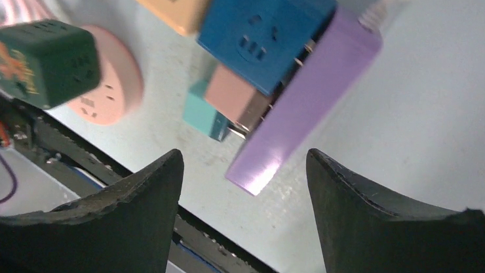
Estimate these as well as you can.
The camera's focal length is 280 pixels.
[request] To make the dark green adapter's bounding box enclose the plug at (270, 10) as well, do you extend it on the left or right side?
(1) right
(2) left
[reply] 1
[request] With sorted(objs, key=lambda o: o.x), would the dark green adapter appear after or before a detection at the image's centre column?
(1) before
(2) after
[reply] 1
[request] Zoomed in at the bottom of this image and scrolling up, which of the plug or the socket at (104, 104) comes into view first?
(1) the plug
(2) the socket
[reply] 2
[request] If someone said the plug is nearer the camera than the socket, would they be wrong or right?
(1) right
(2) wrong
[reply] 1
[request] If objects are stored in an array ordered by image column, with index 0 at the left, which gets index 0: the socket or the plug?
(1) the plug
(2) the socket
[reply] 2
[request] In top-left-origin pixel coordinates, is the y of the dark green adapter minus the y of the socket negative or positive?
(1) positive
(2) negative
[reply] 2
